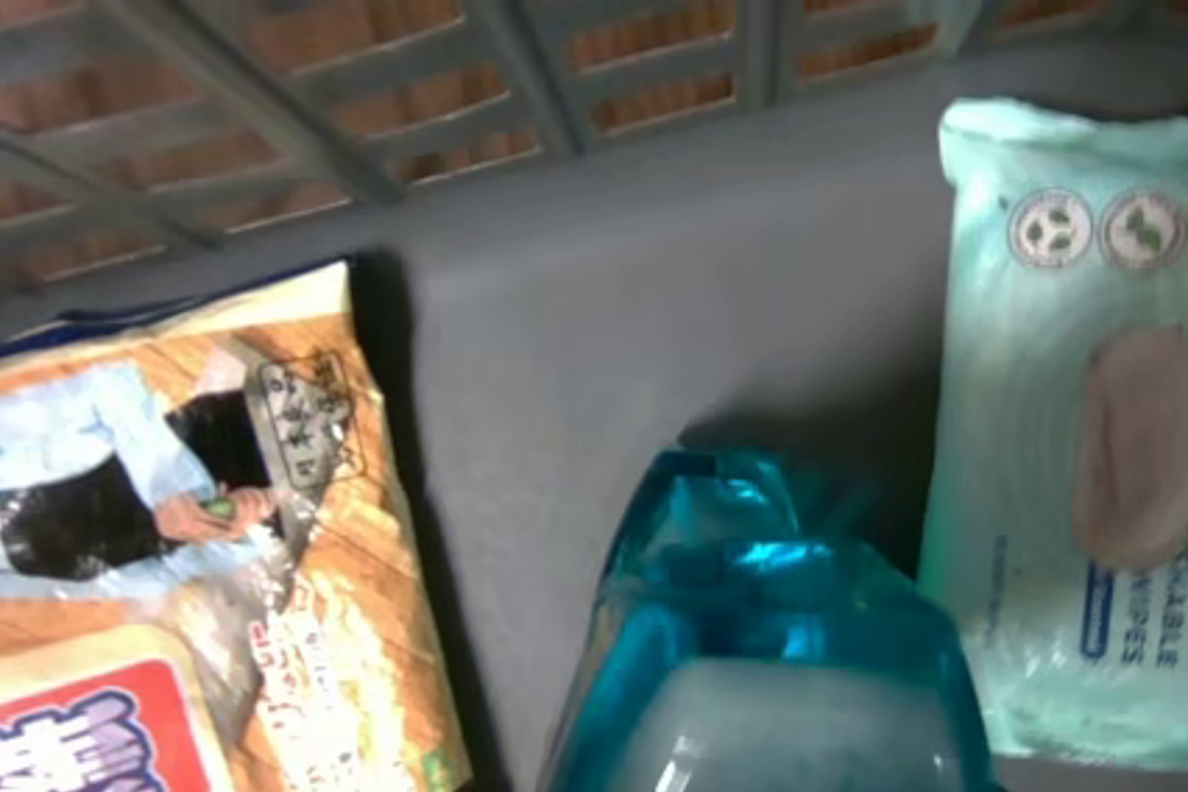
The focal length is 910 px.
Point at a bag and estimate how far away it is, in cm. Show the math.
Position in the image: (1155, 266)
Opposite edges: (1116, 763), (1163, 120)
Size in pixels = √((1163 - 1116)² + (763 - 120)²) = 645 px
Physical size ≈ 11.8 cm
Distance = focal length × physical size / size in pixels = 910 × 11.8 / 645 = 16.6 cm
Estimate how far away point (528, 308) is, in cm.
18.3
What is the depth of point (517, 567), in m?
0.190
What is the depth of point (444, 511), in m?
0.188
